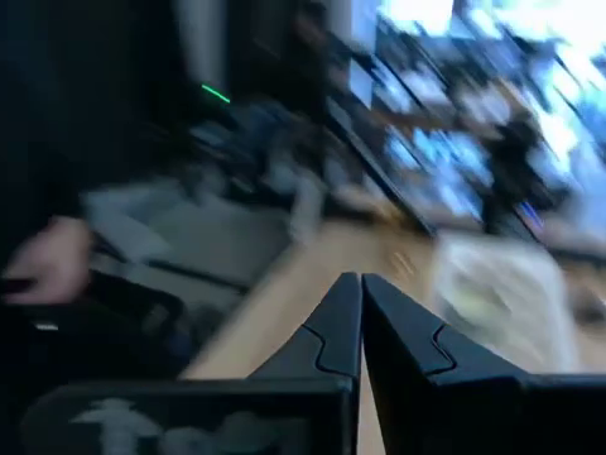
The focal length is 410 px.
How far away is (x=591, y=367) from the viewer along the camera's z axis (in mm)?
548

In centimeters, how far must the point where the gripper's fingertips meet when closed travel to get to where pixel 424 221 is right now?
79.3

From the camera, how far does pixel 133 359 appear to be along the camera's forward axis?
0.566m

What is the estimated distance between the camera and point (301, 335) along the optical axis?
7.2cm

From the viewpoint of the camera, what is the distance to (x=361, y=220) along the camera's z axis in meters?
0.928

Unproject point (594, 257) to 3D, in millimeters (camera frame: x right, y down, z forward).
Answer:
(567, 58, 766)

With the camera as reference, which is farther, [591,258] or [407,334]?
[591,258]

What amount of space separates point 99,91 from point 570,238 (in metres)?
1.197

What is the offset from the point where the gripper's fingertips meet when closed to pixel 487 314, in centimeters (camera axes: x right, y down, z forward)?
(16.5, 6.7, 28.8)

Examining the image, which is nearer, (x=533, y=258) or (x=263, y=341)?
(x=533, y=258)

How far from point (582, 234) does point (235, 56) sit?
3.251 ft

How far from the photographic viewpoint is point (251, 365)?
56.3 cm

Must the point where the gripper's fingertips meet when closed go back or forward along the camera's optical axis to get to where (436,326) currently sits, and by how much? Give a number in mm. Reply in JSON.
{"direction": "back", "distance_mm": 34}

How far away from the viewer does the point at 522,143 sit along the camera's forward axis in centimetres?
64.2

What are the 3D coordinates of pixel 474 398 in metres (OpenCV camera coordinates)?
(0.020, 0.020, 0.047)

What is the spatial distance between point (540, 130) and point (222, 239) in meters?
0.608

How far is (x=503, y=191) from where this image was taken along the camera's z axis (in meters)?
0.649

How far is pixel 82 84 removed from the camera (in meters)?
1.101

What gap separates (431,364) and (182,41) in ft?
4.377

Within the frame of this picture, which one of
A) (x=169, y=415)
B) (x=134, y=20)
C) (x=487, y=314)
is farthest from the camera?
(x=134, y=20)

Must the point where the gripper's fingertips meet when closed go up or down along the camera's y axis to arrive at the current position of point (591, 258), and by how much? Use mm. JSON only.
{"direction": "down", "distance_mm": 42}

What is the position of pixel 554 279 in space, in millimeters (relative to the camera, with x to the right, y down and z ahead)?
(305, 63, 480)

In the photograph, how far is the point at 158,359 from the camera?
564 millimetres

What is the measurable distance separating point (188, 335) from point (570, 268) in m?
0.694

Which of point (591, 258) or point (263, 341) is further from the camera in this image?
point (591, 258)

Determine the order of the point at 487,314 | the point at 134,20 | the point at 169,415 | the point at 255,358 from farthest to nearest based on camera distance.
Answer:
the point at 134,20 → the point at 255,358 → the point at 487,314 → the point at 169,415

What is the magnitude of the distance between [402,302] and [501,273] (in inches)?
18.57
